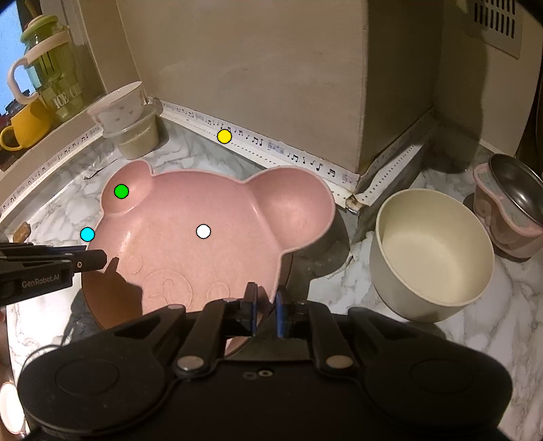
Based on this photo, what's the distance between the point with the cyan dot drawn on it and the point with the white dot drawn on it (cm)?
Close to 23.2cm.

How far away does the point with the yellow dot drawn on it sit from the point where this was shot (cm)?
Close to 29.8cm.

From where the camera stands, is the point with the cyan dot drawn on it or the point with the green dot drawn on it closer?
That's the point with the green dot drawn on it.

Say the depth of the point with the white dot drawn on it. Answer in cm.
Estimated at 21.2cm.

